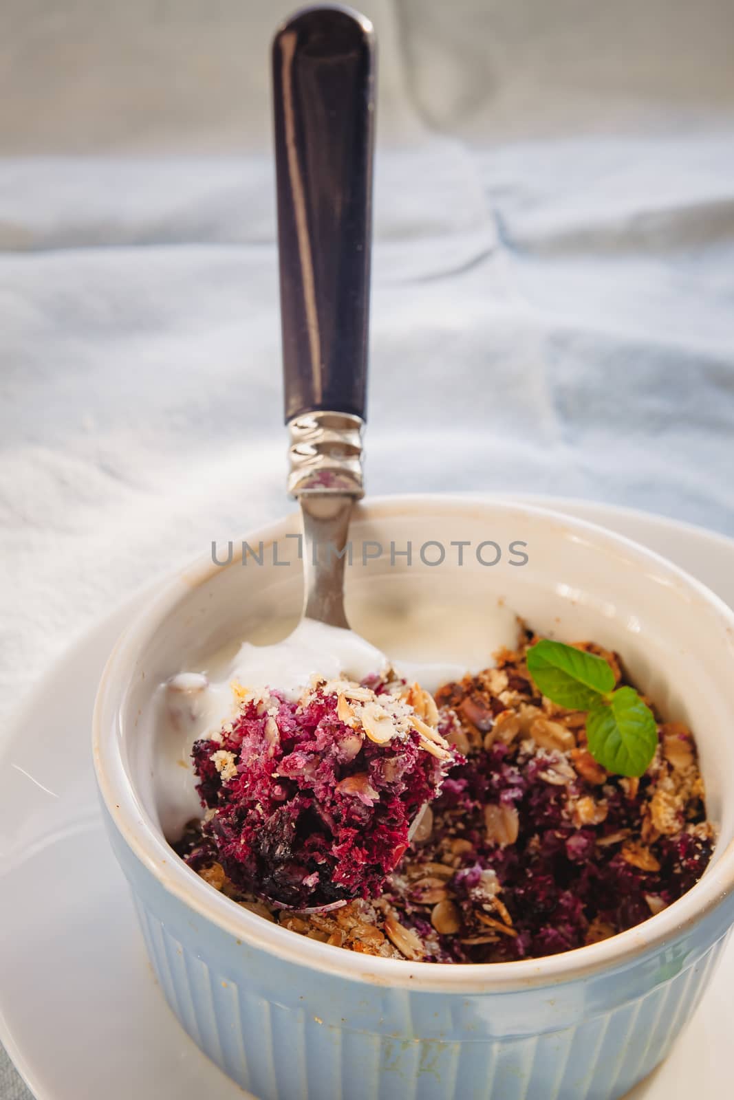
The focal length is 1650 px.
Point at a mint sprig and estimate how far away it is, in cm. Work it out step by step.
Location: (601, 703)
Edge pixels: (538, 641), (649, 762)
Span in the image = √((649 − 538)² + (762 − 641)²) = 164 px
True span ≈ 2.3 cm
Distance = focal length × true span / span in the image = 1650 × 2.3 / 164 = 23.1 cm
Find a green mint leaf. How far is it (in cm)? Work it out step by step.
Location: (622, 733)
Edge pixels: (618, 689), (629, 775)
Span in the image = √((629 − 618)² + (775 − 689)²) = 87 px
True span ≈ 1.2 cm
Distance = focal length × true span / span in the image = 1650 × 1.2 / 87 = 22.8 cm
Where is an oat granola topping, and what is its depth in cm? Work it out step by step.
Location: (505, 823)
Edge pixels: (184, 841), (704, 819)
Span in the image = √((704 − 184)² + (841 − 819)²) = 520 px
True span ≈ 7.2 cm
Distance = focal length × true span / span in the image = 1650 × 7.2 / 520 = 22.8 cm
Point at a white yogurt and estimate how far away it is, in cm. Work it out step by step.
Location: (295, 670)
Edge pixels: (156, 740), (503, 608)
Span in the image = √((503 − 156)² + (740 − 608)²) = 371 px
True span ≈ 5.3 cm
Distance = focal length × true span / span in the image = 1650 × 5.3 / 371 = 23.6 cm
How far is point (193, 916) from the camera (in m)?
0.190
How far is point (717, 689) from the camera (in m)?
0.225
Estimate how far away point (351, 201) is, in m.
0.252
